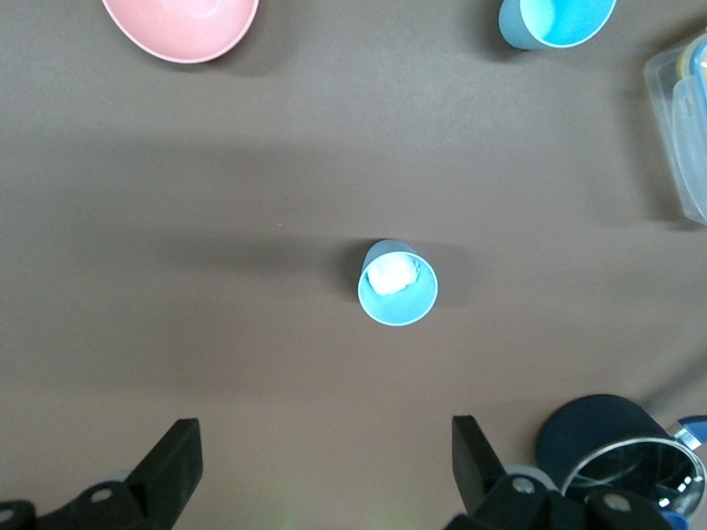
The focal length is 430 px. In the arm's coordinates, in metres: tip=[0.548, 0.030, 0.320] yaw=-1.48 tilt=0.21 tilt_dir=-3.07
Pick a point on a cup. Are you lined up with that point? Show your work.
Cup: at (544, 19)
Where the gripper would land: (343, 227)
Gap right in the picture ≈ 0.195 m
Gap up in the picture ≈ 0.202 m
Picture right, in the arm's axes = (cos(yaw), sin(yaw)) = (cos(-1.48), sin(-1.48)) = (0.091, -0.996)
Picture up, in the arm's axes = (-sin(yaw), cos(yaw)) = (0.996, 0.091)
Move = gap right × picture right + gap up × picture up = 0.195 × (0.091, -0.996) + 0.202 × (0.996, 0.091) = (0.219, -0.176) m
Goal = tip + move = (0.548, 0.030) + (0.219, -0.176) = (0.767, -0.146) m
Distance to move = √(0.219² + (-0.176)²) = 0.281 m
Lined up (within 0.02 m)? 0.281 ≥ 0.02, so no
